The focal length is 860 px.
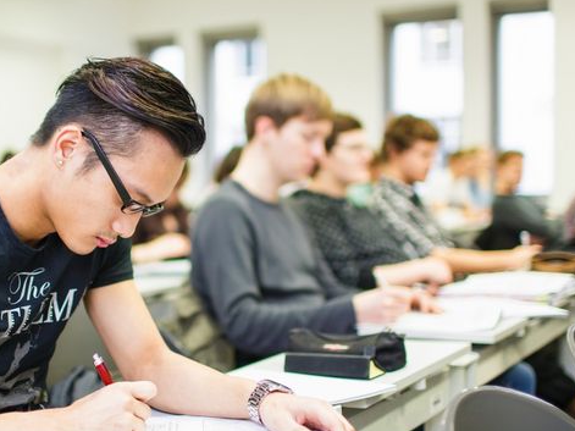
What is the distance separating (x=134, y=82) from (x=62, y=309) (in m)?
0.40

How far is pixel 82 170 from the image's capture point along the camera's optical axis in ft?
4.05

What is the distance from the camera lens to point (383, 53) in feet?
29.0

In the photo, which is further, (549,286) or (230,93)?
(230,93)

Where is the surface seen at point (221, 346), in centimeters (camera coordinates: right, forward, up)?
(-18, 237, -36)

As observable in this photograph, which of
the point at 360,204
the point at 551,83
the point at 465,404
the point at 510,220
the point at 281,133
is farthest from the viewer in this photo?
the point at 551,83

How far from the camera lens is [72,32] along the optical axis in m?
8.91

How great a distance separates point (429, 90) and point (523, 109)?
93cm

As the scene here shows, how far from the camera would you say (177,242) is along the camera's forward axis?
447 centimetres

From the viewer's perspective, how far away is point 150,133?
1245 millimetres

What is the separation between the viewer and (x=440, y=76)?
345 inches

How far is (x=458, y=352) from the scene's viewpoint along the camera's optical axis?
1.87m

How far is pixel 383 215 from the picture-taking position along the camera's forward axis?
3457 mm

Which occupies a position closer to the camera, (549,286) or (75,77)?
(75,77)

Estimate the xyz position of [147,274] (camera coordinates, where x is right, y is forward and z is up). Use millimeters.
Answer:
(-590, 3576, -246)

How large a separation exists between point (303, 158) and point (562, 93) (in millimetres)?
5367

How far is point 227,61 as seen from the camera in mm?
9672

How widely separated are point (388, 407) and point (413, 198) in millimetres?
2097

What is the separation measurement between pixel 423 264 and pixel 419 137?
97 centimetres

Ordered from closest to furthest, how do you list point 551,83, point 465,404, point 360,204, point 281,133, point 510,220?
1. point 465,404
2. point 281,133
3. point 360,204
4. point 510,220
5. point 551,83

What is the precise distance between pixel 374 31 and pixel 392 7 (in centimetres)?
28

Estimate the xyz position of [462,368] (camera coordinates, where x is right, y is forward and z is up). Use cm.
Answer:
(37, 187, -33)

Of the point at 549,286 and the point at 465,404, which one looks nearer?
the point at 465,404
